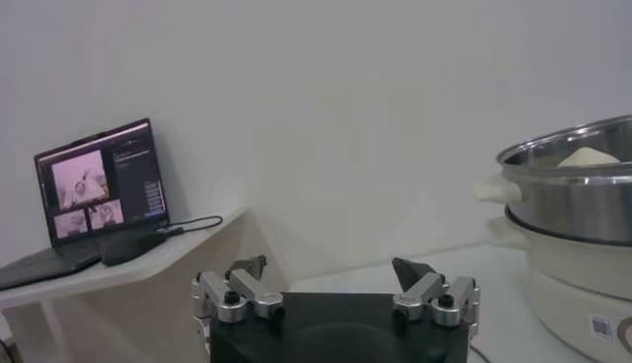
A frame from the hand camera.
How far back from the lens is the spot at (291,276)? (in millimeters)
779 millimeters.
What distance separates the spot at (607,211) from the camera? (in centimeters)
It's 28.7 centimeters away.
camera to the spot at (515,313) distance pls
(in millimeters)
About 449 millimeters from the camera.
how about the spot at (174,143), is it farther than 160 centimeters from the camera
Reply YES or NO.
NO
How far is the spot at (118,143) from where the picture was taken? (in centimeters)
It's 78.8 centimeters away.
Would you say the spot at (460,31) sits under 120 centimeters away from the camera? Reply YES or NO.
YES
